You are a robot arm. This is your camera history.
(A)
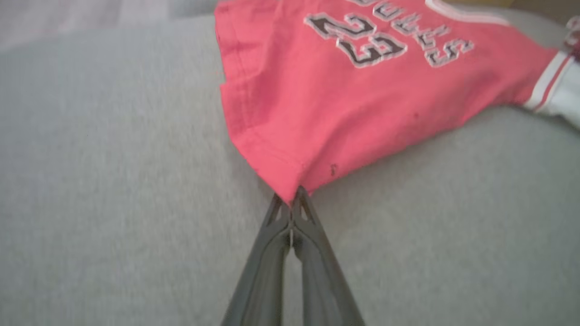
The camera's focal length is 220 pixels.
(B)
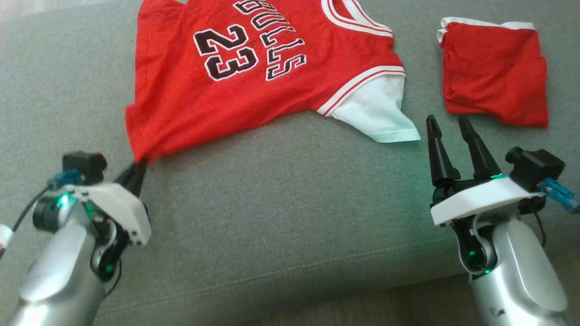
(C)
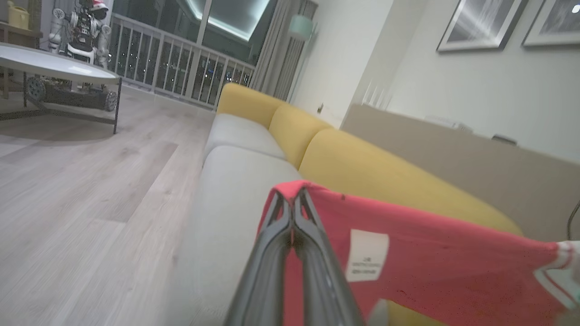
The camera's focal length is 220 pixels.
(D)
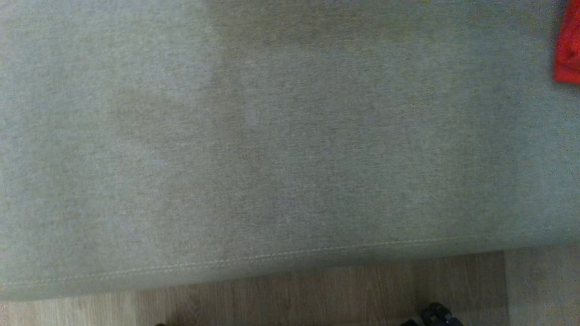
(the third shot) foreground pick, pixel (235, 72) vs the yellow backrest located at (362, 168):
The yellow backrest located at (362, 168).
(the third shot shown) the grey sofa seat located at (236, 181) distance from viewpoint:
877mm.
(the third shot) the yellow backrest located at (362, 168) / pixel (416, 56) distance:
1092mm.
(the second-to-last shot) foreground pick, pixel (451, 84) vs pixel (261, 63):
Pixel (451, 84).
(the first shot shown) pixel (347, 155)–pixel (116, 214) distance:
138mm.
